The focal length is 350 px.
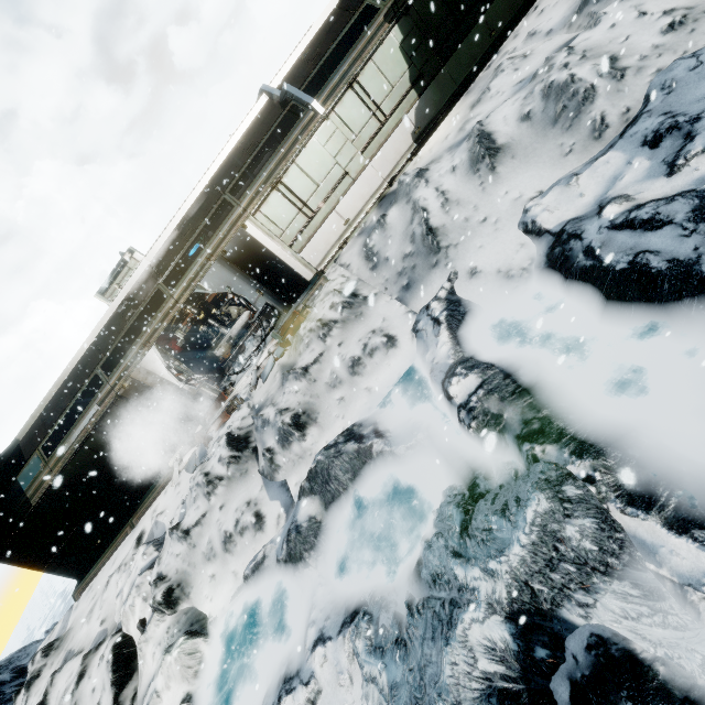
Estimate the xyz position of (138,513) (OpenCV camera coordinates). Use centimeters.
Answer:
(-738, 556, 1214)

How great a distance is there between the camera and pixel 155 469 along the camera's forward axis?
12484 mm

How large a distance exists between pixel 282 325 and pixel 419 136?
7480 mm

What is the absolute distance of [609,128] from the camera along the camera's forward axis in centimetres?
641

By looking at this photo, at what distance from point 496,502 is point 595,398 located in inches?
72.1

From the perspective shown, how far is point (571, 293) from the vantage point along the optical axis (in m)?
5.36

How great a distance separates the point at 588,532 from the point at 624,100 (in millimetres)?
7458

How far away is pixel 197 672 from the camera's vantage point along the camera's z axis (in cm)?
681

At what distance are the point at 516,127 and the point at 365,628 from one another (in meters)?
9.86

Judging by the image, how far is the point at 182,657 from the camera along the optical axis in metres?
6.84

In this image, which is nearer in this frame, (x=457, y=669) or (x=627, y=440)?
(x=457, y=669)

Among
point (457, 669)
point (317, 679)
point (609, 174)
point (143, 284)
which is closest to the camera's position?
point (457, 669)

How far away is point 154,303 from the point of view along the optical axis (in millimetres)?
16719

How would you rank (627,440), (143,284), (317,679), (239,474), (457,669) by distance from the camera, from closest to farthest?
(457,669), (627,440), (317,679), (239,474), (143,284)

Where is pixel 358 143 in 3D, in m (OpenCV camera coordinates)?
(0.19, -6.41, 10.82)

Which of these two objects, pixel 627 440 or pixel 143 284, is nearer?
pixel 627 440

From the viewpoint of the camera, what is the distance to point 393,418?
6.83m

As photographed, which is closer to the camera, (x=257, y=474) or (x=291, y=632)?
(x=291, y=632)

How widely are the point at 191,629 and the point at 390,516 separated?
17.3 ft

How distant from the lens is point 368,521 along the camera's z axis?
6.14 metres

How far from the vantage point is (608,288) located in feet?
15.5

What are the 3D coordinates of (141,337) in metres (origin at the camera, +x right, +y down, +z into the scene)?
(-6.84, -0.48, 11.43)

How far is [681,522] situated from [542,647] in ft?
5.38
